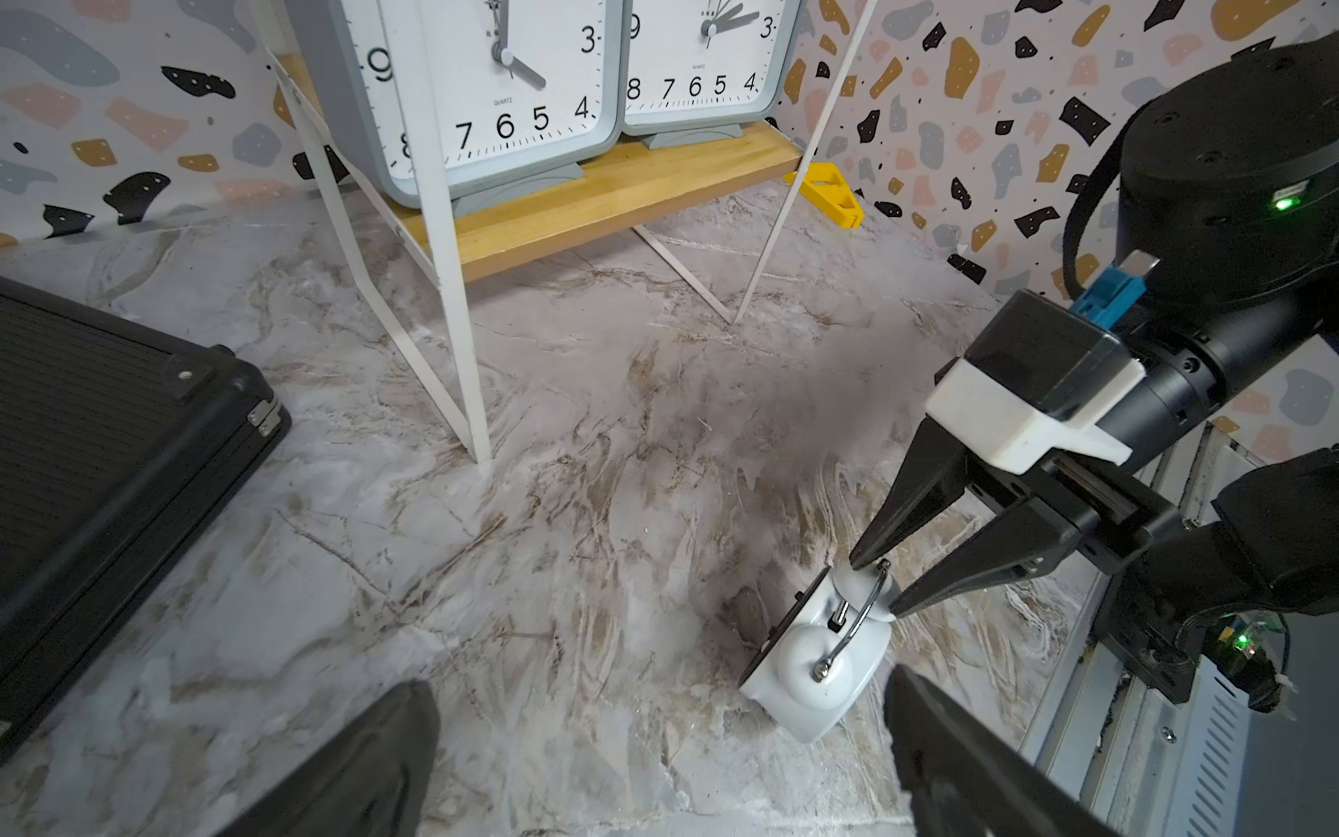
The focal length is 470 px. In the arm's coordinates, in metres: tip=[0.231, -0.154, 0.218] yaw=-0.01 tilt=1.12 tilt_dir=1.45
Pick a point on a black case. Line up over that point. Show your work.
Black case: at (141, 423)
Going straight down, the gripper lands at: (581, 771)
Gap right in the picture ~ -0.249 m
Gap up in the picture ~ 0.139 m
Picture right, in the arm's axes = (cos(yaw), sin(yaw)) = (cos(-0.01), sin(-0.01)) = (1.000, -0.010)
Picture up, in the arm's axes = (-sin(yaw), cos(yaw)) = (0.010, 1.000)
Move = gap right * picture right + gap up * picture up = -0.249 * (1.000, -0.010) + 0.139 * (0.010, 1.000) = (-0.248, 0.141) m
Goal = tip + move = (0.231, -0.154) + (-0.248, 0.141) = (-0.017, -0.013) m
Length of the move = sqrt((-0.248)**2 + 0.141**2) = 0.285 m
Already lined up (within 0.02 m)? 0.285 >= 0.02, so no
